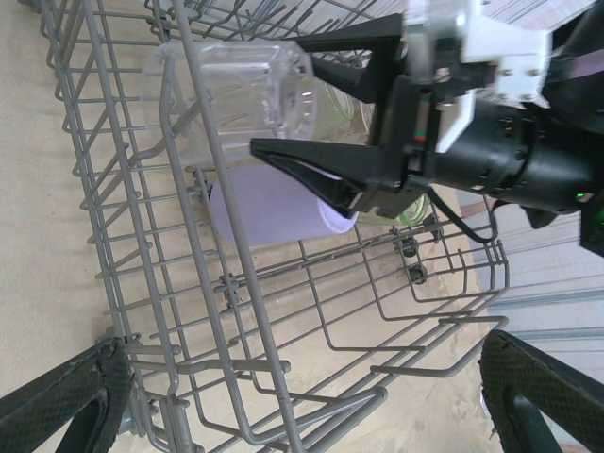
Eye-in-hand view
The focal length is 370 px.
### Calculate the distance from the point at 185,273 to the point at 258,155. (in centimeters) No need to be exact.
Estimated: 20 centimeters.

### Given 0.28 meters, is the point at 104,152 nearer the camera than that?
no

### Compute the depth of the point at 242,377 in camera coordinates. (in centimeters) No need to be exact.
37 centimeters, roughly.

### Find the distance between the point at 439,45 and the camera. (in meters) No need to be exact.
Depth: 0.15 meters.

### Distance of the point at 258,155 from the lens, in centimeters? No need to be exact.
Roughly 22 centimeters.

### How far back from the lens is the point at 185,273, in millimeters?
I'd say 373 millimeters.

